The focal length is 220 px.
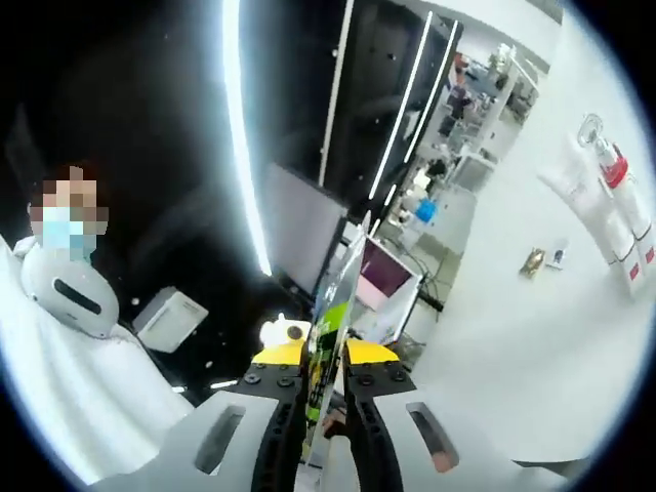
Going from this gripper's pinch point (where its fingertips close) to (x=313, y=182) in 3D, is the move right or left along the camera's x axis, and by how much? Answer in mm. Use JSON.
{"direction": "left", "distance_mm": 46}

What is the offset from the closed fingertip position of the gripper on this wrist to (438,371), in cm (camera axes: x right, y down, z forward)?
(25.3, 23.5, 26.5)

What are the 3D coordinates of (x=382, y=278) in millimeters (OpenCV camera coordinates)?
(218, 118, 786)

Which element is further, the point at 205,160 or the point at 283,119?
the point at 283,119

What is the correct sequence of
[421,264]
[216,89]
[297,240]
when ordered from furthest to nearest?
[421,264] → [216,89] → [297,240]

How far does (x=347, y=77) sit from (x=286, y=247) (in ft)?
9.410

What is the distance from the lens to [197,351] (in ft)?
10.971

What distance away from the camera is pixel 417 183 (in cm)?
487.7

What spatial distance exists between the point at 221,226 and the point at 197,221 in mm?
384

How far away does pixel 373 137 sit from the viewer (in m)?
4.029

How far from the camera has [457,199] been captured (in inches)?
85.16

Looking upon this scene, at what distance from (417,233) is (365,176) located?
7.411 ft

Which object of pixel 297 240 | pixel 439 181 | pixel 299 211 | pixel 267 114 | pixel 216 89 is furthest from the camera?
pixel 439 181

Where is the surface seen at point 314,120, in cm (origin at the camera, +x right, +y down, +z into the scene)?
(-14.5, -176.4, 267.0)

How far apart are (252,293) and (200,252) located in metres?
1.607

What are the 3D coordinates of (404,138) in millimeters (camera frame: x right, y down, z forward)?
(2059, -2783, 4846)

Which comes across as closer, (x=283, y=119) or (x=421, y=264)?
(x=283, y=119)

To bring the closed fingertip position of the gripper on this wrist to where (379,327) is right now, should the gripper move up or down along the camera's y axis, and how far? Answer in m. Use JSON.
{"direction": "down", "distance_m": 0.232}

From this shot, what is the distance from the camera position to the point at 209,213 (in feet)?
7.617

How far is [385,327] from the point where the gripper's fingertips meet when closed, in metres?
0.605

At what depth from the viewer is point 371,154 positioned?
440.0 centimetres

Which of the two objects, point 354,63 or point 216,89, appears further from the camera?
point 354,63

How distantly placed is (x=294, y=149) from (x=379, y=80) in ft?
6.814

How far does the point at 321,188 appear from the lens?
2.071 ft

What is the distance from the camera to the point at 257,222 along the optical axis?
258.8cm

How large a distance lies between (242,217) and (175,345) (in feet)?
7.254

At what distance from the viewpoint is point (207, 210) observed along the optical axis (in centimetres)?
226.9
